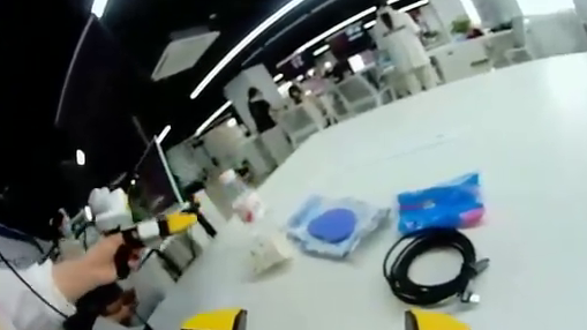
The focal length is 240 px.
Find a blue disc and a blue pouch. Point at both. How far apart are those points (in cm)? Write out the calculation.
Blue disc: at (335, 225), depth ≈ 42.6 cm
Blue pouch: at (450, 204), depth ≈ 31.0 cm
Offset in the image plane ≈ 16.2 cm
Depth offset = 42.6 - 31.0 = 11.6 cm
Straight-line distance = √(offset in the image plane² + depth offset²) = √(16.2² + 11.6²) = 19.9 cm
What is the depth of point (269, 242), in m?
0.400
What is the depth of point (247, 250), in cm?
54.8
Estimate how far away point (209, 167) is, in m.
5.142
